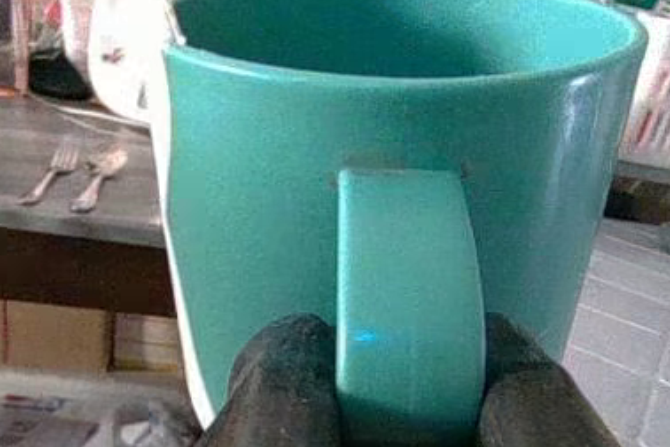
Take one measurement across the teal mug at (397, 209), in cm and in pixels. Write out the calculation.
Physical size ≈ 7.0 cm
Edges: (158, 171), (590, 241)
Apparent size = √((590 − 158)² + (241 − 171)²) = 438 px
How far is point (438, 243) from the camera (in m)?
0.077
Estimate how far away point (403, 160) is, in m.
0.087
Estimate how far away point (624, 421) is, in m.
0.424
